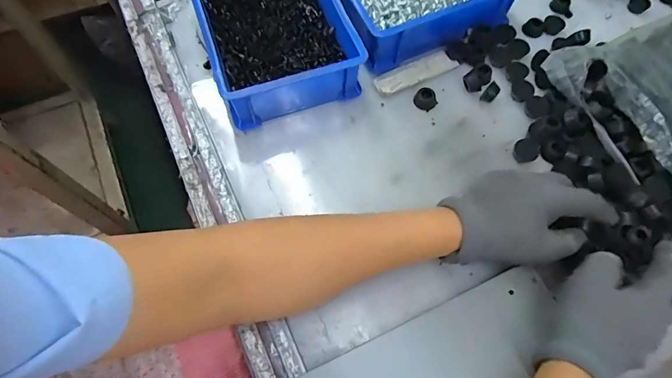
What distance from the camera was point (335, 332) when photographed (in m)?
0.357

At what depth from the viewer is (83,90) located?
3.998ft

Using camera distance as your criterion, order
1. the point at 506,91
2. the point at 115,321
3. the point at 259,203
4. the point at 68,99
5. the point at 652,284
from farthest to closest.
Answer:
the point at 68,99 > the point at 506,91 > the point at 259,203 > the point at 652,284 > the point at 115,321

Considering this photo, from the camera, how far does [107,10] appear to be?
3.900 feet

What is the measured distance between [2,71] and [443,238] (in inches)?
51.19

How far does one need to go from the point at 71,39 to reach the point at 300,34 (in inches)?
41.71

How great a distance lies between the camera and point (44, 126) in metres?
1.149

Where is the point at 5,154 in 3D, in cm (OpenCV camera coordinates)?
(-49.0, -5.2, 62.5)

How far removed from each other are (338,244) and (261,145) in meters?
0.157

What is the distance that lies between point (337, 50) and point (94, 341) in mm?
339

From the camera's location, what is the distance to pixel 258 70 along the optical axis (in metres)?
0.430

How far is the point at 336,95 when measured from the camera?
0.444m

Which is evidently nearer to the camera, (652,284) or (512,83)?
(652,284)

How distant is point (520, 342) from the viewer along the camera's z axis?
0.335 m

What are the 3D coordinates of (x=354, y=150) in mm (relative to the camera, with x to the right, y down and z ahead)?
(19, -41, 431)

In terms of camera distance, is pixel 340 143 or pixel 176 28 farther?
pixel 176 28

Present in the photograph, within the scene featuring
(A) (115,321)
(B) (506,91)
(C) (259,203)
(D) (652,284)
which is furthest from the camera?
(B) (506,91)

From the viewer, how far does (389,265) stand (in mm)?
349

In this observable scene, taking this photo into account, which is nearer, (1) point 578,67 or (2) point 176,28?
(1) point 578,67

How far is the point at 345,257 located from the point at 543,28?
376 mm

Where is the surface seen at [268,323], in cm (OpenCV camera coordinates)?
(-5.7, 11.6, 35.7)

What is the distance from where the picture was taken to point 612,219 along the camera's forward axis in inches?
14.28

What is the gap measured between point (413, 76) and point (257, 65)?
172mm
